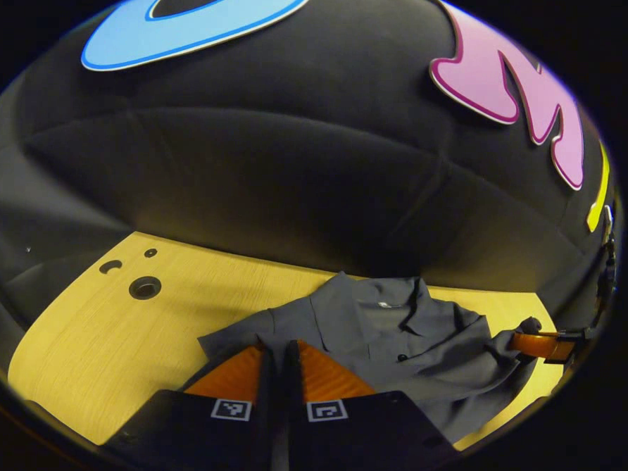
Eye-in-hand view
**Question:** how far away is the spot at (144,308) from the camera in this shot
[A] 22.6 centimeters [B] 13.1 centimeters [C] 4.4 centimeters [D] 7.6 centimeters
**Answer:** A

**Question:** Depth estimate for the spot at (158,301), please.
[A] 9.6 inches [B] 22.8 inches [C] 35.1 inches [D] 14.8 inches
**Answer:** A

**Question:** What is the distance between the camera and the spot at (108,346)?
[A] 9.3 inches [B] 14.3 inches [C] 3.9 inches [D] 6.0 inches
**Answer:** D

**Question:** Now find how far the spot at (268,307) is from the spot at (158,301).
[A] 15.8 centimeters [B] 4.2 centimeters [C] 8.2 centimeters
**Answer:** A

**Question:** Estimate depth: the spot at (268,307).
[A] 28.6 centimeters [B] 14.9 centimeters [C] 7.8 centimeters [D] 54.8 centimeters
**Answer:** A

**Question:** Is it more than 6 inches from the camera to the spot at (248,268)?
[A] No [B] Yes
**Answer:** B

